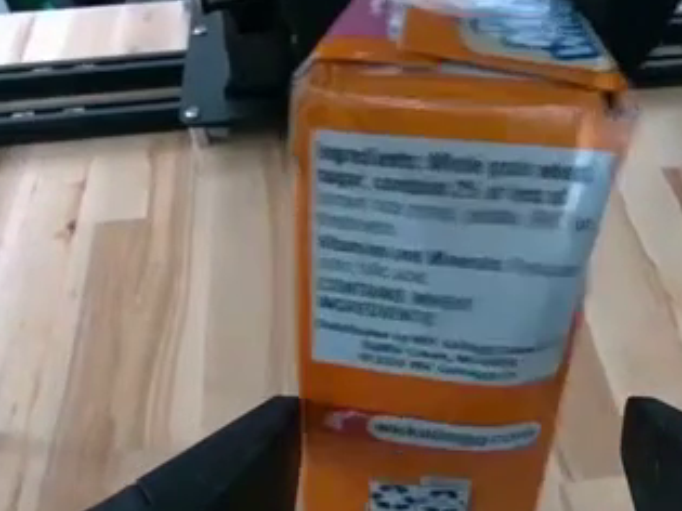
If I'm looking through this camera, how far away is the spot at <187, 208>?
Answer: about 19.1 inches
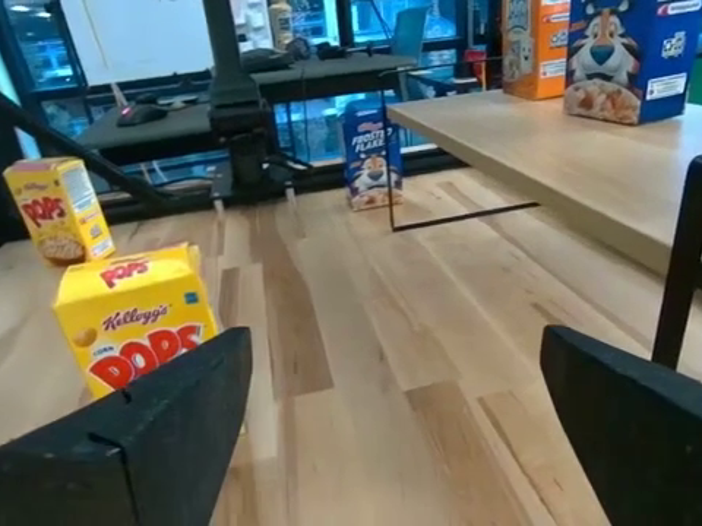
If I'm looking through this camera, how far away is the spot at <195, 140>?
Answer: about 40.5 inches
